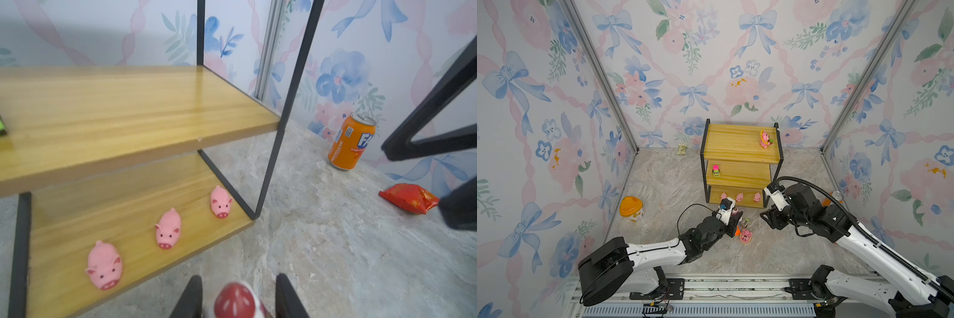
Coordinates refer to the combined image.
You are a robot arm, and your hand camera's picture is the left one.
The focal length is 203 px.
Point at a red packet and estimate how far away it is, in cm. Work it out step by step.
Location: (409, 198)
Endpoints: (402, 209), (415, 185)
Apparent size = √((415 − 402)² + (209 − 185)²) = 27 px
Physical size ≈ 5.9 cm
Depth = focal length × physical size ÷ apparent size = 203 × 5.9 ÷ 27 = 44.4 cm
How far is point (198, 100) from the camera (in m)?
0.234
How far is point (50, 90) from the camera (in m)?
0.198
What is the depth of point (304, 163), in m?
0.492
